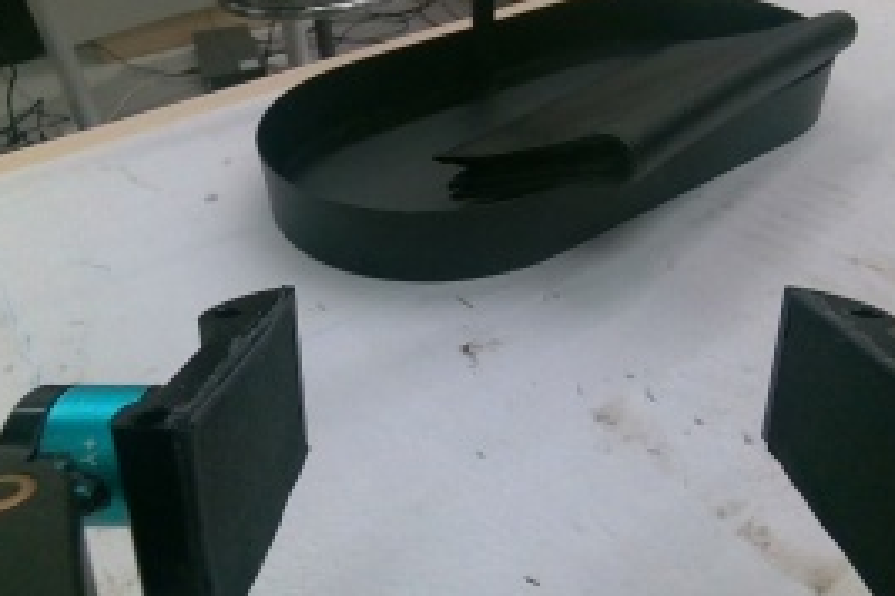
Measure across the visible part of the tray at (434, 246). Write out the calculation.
Physical size ≈ 25.0 cm
Edge pixels: (274, 209), (835, 52)
Size in pixels = √((835 − 274)² + (209 − 52)²) = 583 px
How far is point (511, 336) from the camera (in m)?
0.240
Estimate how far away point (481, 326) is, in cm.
24.5
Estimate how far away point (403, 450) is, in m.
0.204
